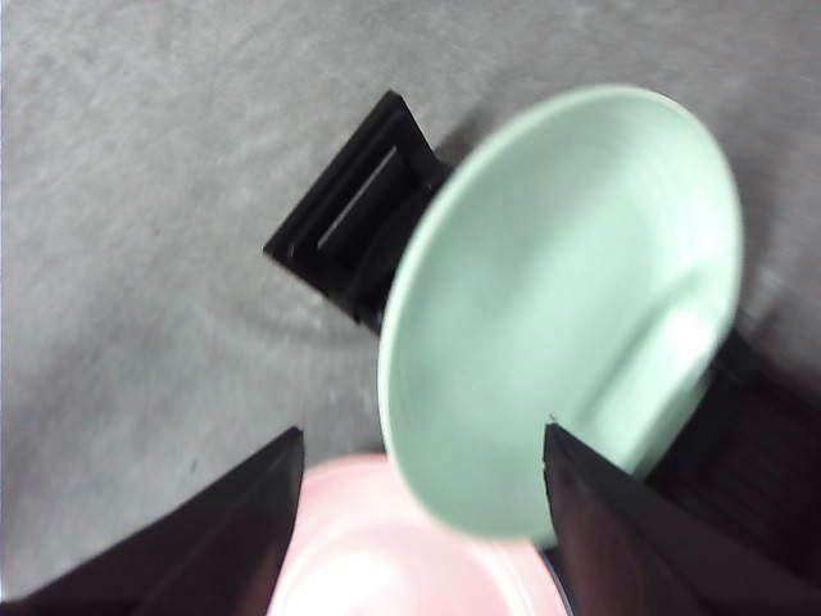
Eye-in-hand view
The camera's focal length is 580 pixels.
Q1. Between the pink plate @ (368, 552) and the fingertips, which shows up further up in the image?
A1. The fingertips.

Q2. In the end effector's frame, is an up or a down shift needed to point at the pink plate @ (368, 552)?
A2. Down.

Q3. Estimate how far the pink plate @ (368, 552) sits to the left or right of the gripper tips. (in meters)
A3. 0.030 m left.

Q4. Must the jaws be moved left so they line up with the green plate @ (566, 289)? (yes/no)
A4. No.

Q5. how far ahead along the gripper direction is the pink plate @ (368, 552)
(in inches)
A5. 6.1 in.

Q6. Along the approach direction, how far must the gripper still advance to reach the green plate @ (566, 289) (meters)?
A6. 0.152 m.

